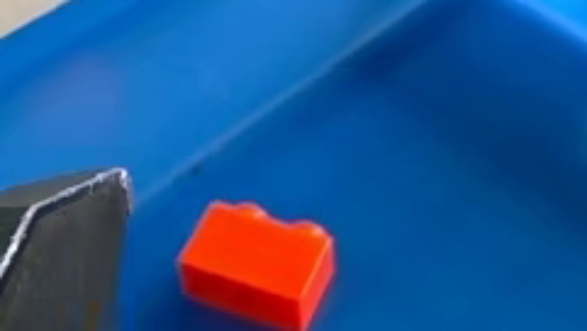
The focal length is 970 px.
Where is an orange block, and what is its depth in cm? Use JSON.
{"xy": [256, 268], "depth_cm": 23.0}
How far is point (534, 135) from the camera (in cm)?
27.7
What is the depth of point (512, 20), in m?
0.304
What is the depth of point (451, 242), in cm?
25.3
